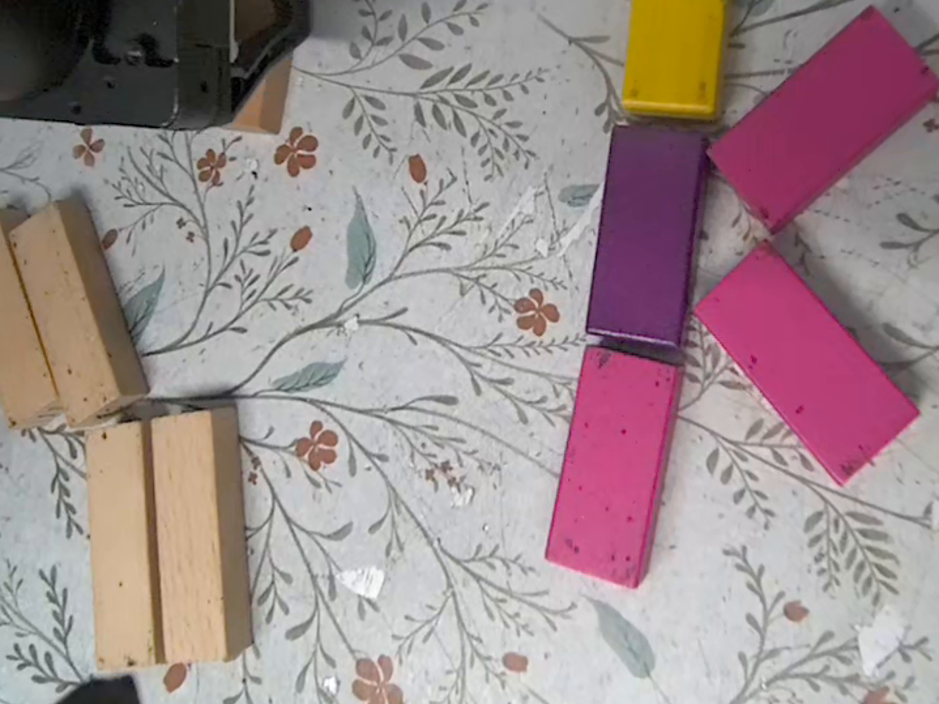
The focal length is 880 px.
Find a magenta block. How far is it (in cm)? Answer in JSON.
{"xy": [615, 461], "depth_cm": 25.5}
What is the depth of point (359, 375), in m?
0.299
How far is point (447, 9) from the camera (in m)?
0.304
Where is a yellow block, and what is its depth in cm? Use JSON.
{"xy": [678, 8], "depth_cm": 26.5}
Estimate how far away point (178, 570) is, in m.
0.293
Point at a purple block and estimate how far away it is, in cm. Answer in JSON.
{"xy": [645, 233], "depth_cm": 26.1}
